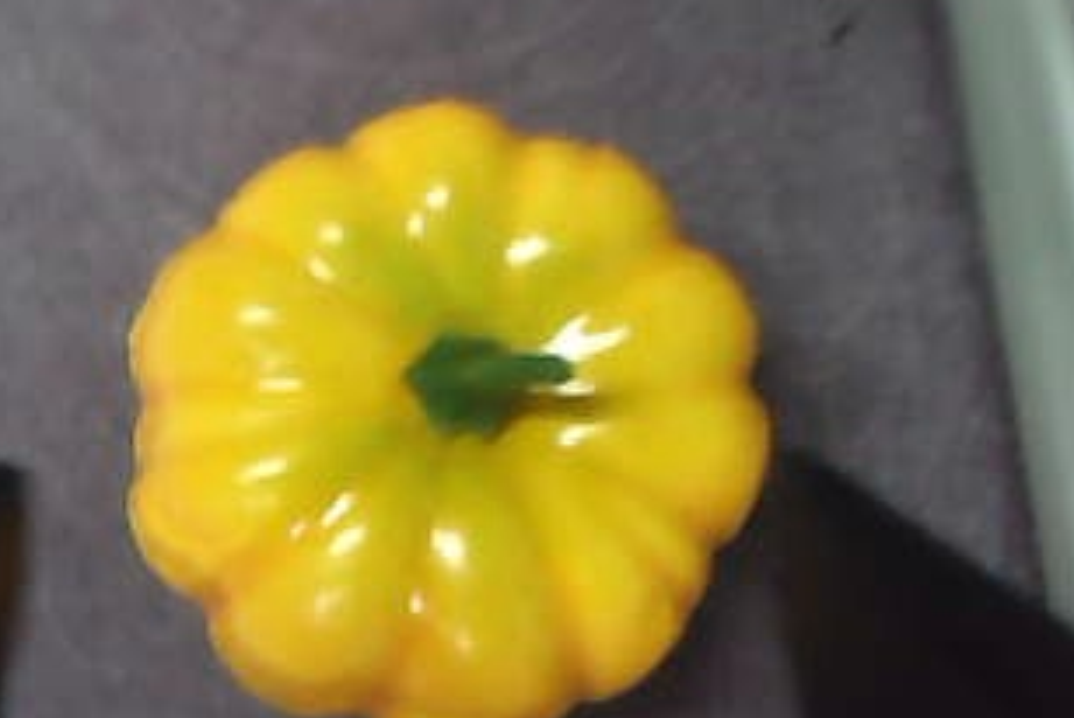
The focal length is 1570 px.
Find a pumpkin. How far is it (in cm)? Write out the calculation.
Pixel: (449, 418)
Edges: (239, 189), (645, 666)
Span in the image = sqrt((645 - 239)**2 + (666 - 189)**2) = 626 px
Physical span ~ 7.5 cm
Distance = focal length * physical span / span in the image = 1570 * 7.5 / 626 = 18.8 cm
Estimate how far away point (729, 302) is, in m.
0.195
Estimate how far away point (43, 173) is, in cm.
23.9
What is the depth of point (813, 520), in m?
0.109
